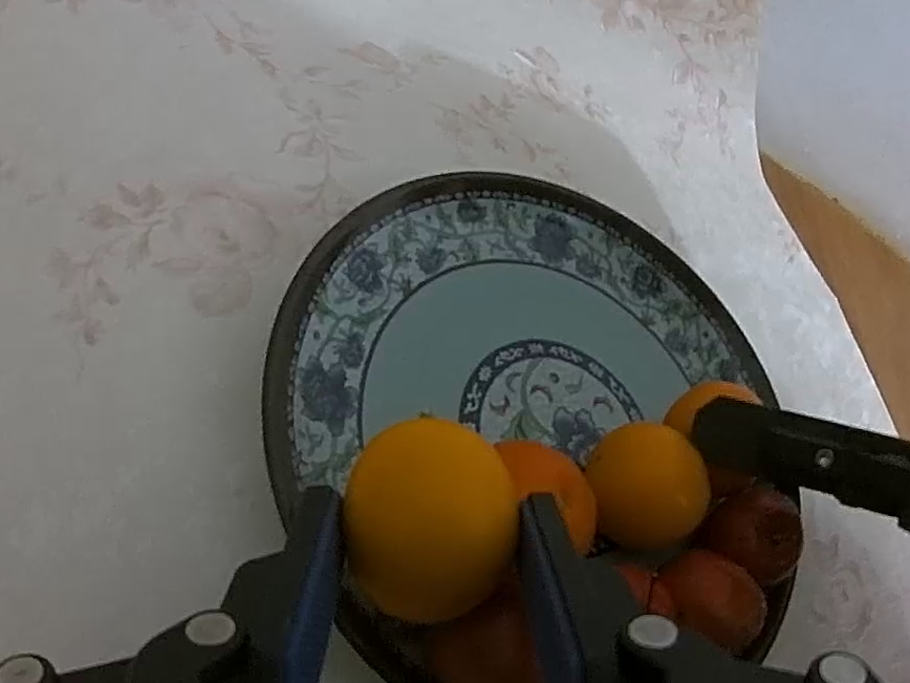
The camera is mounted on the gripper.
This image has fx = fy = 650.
(1) With respect to the blue-patterned plate at (506, 305), is the pale floral cloth at (18, 177) on the right or the left as seen in the photo?
Solution: Left.
(2) To reach the orange at (431, 499), which way would the pale floral cloth at (18, 177) need to slide across the image, right or left?
Solution: Right.
(3) When the orange at (431, 499) is the comparison point, does the pale floral cloth at (18, 177) sit closer to the camera or farther from it?
Solution: Farther.
(4) Is the blue-patterned plate at (506, 305) closer to the camera or farther from it than the orange at (431, 499)?
Solution: Farther.
(5) Down or up: in the picture, where is the pale floral cloth at (18, 177) compared with the blue-patterned plate at (506, 305)?
Solution: Up.
